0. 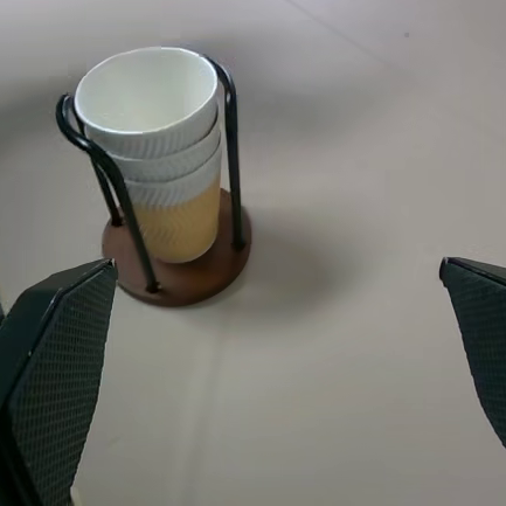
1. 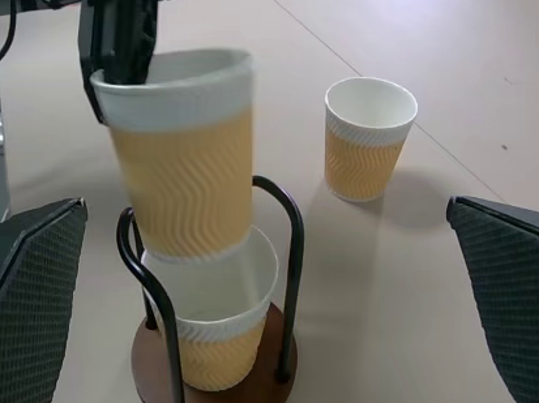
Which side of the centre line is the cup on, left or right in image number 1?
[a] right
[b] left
[a] right
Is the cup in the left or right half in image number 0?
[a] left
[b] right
[a] left
